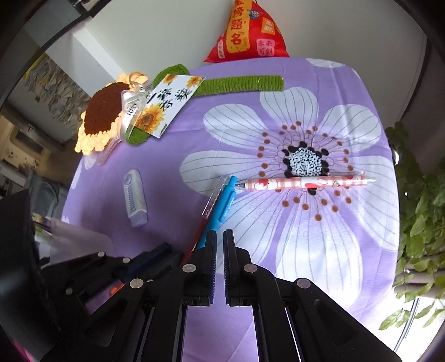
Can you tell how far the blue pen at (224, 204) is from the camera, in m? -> 0.150 m
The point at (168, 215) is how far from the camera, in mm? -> 178 mm
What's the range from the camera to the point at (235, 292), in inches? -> 2.7 in
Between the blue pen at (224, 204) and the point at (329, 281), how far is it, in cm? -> 11.6 cm
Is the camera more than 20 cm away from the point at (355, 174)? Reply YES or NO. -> NO
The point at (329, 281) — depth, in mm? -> 106 mm
